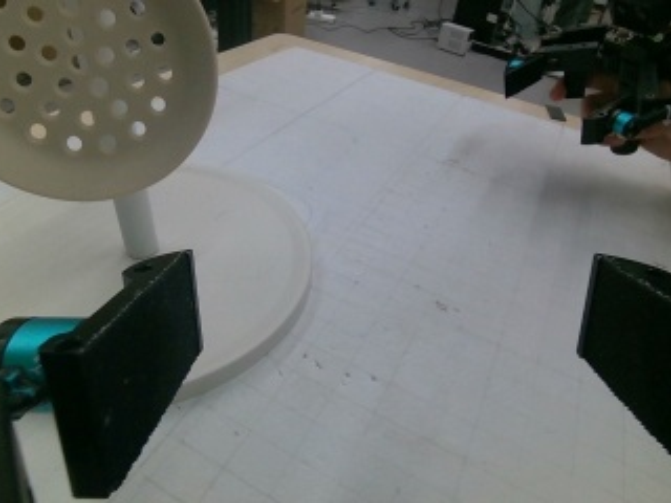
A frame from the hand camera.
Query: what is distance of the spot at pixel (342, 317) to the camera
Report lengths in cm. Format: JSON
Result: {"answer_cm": 27.2}
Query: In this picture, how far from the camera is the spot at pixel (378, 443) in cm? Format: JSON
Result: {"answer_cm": 21.4}
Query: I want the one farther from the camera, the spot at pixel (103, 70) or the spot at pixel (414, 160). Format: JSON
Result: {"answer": "spot at pixel (414, 160)"}
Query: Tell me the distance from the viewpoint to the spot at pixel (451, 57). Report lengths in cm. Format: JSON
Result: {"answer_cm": 282.8}
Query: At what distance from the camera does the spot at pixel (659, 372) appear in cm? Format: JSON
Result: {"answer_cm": 7.4}
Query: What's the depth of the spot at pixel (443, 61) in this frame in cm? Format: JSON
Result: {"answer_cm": 273.0}
